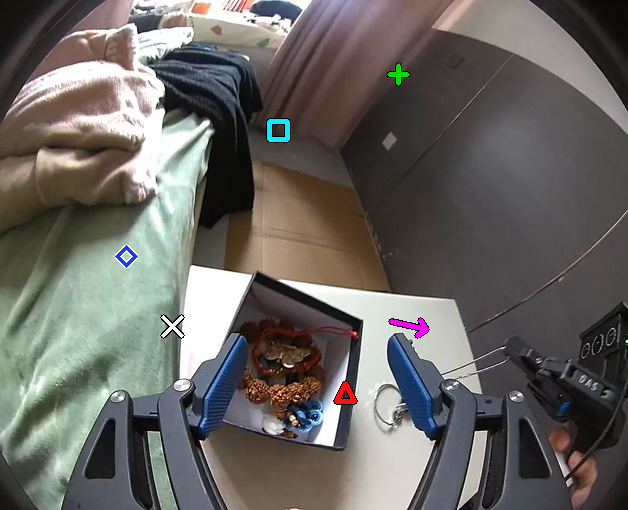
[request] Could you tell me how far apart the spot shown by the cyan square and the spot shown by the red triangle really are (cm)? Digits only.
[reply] 150.1
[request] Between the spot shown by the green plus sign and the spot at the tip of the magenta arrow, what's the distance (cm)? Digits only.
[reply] 147.0
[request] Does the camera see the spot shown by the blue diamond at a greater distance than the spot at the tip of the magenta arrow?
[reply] No
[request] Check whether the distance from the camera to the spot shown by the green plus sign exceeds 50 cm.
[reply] Yes
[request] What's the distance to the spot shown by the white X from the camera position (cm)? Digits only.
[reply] 19.9
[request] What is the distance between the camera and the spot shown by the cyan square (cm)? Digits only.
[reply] 129.0
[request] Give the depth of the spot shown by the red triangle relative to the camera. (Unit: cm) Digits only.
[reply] 17.3
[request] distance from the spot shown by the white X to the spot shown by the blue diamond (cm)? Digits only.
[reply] 8.7
